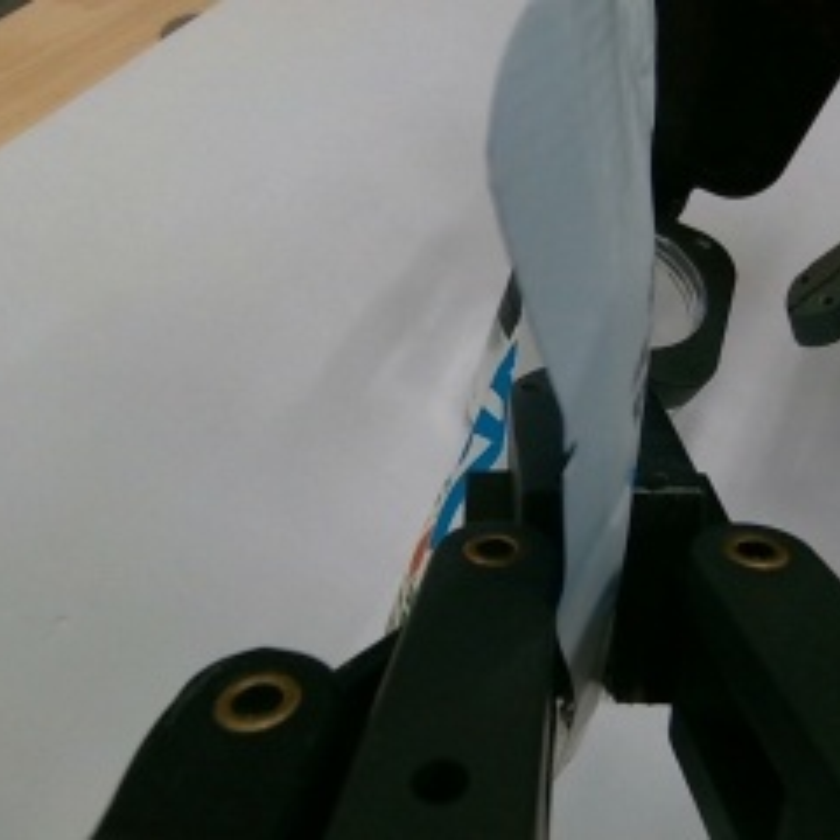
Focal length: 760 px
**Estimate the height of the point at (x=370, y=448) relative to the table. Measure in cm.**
Relative to the table, the height of the point at (x=370, y=448) is 0.0 cm.

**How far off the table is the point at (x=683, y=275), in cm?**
Measured up from the table, the point at (x=683, y=275) is at 7.4 cm.

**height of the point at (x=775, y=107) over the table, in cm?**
Relative to the table, the height of the point at (x=775, y=107) is 12.3 cm.

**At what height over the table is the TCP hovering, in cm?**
The fingertips are 17.2 cm off the table.

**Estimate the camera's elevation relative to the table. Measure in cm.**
The camera is 26.5 cm above the table.

